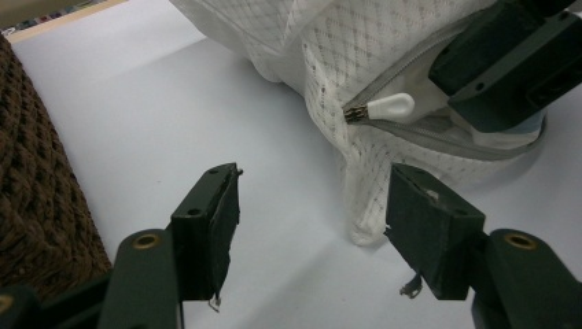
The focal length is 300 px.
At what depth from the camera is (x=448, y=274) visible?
0.219 feet

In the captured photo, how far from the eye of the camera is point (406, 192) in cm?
8.3

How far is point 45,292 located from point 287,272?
3.74 inches

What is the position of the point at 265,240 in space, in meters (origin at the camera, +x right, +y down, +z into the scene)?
(-0.012, 0.040, 0.154)

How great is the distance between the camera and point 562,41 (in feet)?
0.296

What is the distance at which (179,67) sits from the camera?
0.877 feet

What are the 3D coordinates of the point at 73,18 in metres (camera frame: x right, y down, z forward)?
(-0.267, -0.180, 0.363)

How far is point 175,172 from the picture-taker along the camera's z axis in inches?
7.42

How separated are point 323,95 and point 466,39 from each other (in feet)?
0.209

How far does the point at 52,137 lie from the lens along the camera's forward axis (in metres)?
0.187

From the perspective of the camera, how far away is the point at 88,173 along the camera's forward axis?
0.633 feet

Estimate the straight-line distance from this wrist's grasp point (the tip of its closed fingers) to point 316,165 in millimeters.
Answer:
71

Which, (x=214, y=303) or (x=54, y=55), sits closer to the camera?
(x=214, y=303)

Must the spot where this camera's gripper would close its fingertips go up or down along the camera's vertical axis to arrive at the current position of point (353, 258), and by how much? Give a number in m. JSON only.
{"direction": "down", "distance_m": 0.039}

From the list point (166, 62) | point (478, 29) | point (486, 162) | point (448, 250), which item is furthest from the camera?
point (166, 62)

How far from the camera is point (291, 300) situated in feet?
0.438

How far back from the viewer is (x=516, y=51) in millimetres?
101

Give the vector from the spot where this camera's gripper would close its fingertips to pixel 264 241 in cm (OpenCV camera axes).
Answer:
(-2.4, 3.4, 4.1)

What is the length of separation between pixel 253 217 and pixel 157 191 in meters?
0.064

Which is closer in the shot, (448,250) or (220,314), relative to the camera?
(448,250)

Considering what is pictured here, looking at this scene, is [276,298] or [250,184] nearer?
[276,298]

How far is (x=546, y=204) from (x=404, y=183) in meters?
0.125

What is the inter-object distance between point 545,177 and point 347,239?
0.119m

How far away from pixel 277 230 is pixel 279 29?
0.105 meters

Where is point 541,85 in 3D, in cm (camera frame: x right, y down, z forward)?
(8.1, -2.5, 9.5)

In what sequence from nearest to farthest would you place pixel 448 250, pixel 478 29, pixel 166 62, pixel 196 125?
pixel 448 250 < pixel 478 29 < pixel 196 125 < pixel 166 62

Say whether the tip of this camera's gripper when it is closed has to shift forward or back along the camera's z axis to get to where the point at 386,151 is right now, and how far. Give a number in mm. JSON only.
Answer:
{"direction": "forward", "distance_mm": 39}
